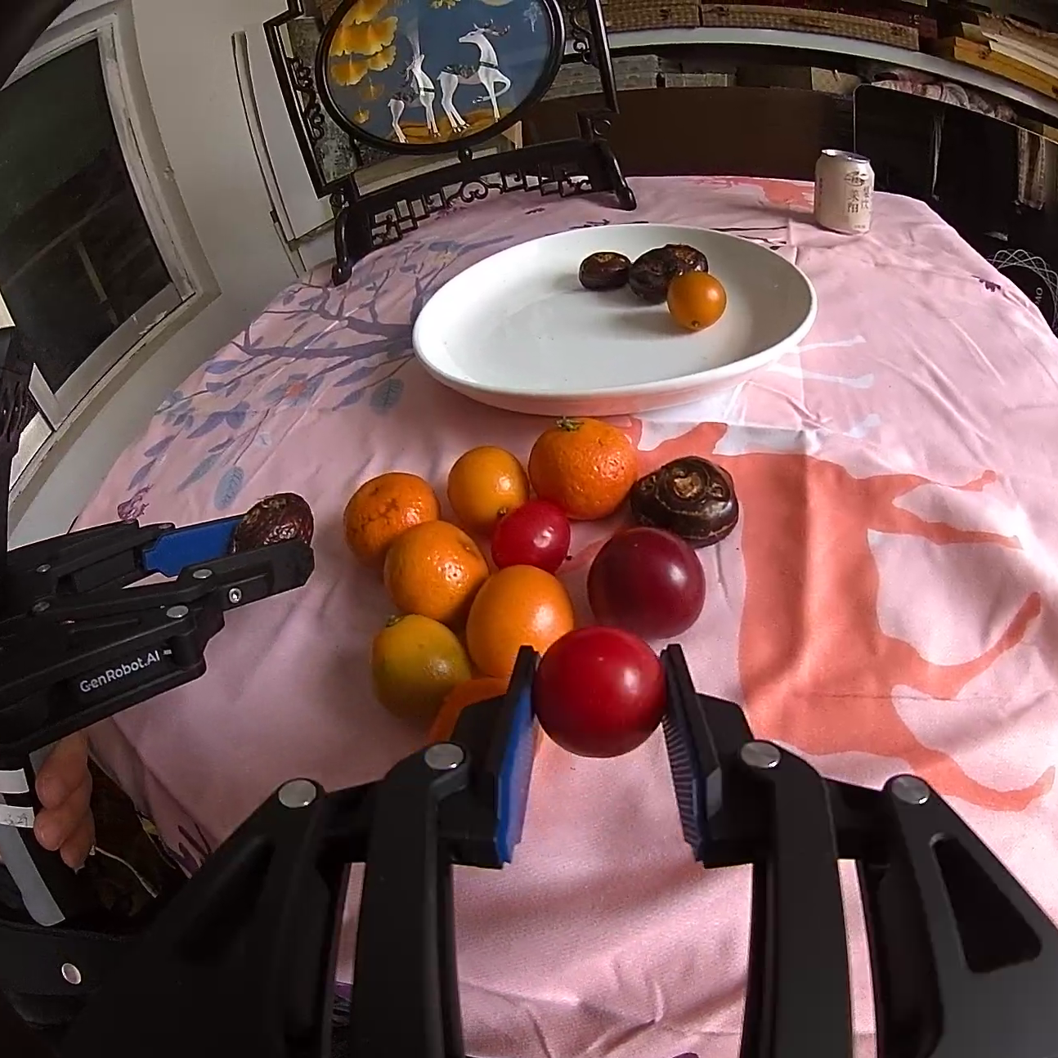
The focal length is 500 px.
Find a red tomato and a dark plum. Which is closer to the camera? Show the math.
Red tomato: at (601, 692), depth ≈ 9.8 cm
Dark plum: at (645, 581), depth ≈ 15.8 cm
Depths: 9.8 < 15.8
Closer to the camera: red tomato
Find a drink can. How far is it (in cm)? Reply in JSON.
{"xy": [845, 193], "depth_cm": 38.2}
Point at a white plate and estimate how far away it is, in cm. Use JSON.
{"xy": [495, 342], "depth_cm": 31.1}
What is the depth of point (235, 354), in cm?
43.5
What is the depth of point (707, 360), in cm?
26.8
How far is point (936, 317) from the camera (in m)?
0.287
